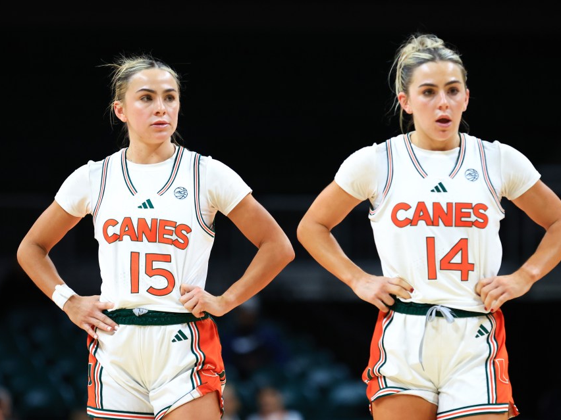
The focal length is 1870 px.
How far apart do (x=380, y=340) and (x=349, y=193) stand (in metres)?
0.66

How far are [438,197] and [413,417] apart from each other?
3.03 ft

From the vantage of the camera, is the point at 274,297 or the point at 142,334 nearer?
the point at 142,334

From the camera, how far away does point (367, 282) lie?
314 inches

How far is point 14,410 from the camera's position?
1568 centimetres

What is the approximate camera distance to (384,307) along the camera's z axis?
312 inches

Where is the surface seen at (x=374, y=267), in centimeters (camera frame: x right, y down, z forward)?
(116, 71, 2313)

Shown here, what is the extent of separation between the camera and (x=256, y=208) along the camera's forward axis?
26.8 feet

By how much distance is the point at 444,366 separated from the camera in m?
7.64

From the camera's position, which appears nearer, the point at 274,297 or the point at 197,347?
the point at 197,347

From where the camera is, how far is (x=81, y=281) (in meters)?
21.6

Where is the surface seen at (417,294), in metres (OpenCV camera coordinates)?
(0.57, 0.35, 7.77)

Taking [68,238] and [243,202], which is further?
[68,238]

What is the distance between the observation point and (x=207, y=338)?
795 cm

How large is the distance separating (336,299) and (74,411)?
277 inches

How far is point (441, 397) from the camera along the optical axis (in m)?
7.60

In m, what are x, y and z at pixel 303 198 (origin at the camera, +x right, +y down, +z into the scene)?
(0.29, -0.14, 24.17)

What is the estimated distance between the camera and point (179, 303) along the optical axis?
7.86m

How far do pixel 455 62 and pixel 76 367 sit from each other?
32.9ft

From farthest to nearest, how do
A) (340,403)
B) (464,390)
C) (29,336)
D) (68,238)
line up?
(68,238), (29,336), (340,403), (464,390)

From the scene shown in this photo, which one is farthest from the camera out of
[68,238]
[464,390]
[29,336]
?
[68,238]

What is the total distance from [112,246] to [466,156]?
1.55 metres

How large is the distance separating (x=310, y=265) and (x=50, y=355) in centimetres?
677
